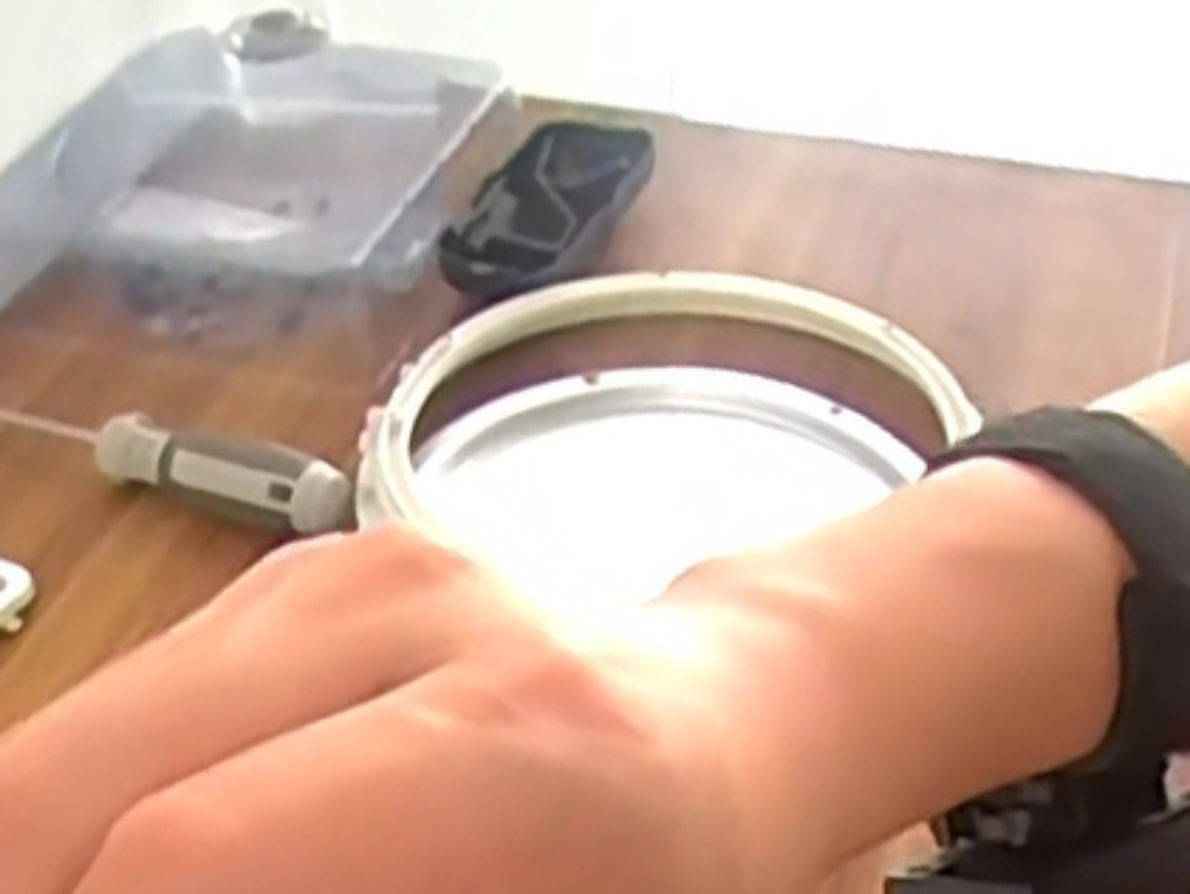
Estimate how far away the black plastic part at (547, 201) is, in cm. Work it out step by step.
Edges: (615, 127), (474, 299)
Actual size ≈ 8.7 cm
Size in pixels = √((615 - 474)² + (299 - 127)²) = 222 px
Focal length ≈ 1710 px
Distance from the camera = focal length × actual size / size in pixels = 1710 × 8.7 / 222 = 67.0 cm
